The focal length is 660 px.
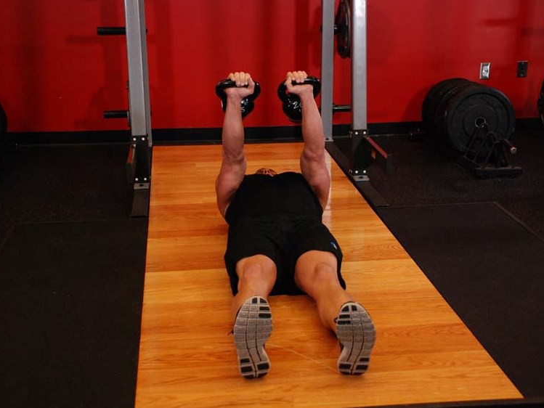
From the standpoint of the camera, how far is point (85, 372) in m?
1.88

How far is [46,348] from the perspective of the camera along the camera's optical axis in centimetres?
201

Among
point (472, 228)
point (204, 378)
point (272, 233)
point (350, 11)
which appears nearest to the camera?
point (204, 378)

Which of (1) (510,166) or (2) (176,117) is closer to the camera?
(1) (510,166)

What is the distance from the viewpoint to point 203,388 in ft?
5.76

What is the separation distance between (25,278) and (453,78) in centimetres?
304

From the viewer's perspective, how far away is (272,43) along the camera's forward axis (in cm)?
435

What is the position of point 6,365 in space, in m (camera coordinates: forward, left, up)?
(1.92, 0.77, -0.47)

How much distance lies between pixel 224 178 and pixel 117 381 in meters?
0.91

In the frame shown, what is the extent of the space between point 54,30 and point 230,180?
2.32m

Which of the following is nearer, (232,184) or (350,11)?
(232,184)

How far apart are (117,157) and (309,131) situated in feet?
6.48

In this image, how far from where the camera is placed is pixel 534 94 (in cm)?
468

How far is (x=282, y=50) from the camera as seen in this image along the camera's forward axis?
4.38 meters

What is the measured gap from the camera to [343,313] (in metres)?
1.68

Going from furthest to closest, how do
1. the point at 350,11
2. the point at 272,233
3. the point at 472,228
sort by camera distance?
the point at 350,11 > the point at 472,228 > the point at 272,233

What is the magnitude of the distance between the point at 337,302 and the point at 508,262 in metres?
1.00

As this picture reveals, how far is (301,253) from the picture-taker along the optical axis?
83.1 inches

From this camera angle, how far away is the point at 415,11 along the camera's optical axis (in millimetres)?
4400

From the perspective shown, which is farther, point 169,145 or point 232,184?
point 169,145

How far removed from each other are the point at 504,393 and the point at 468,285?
2.24 ft

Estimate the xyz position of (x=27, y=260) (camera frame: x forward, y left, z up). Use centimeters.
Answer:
(261, 96, -22)

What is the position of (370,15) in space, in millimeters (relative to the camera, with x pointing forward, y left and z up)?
(4375, -651, 1242)
